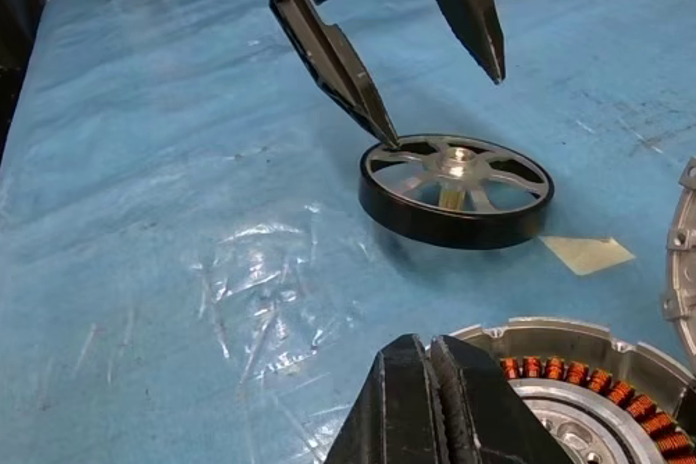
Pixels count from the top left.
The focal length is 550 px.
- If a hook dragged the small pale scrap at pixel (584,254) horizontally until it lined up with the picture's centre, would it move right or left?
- Left
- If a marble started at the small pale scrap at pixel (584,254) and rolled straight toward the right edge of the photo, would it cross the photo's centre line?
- No
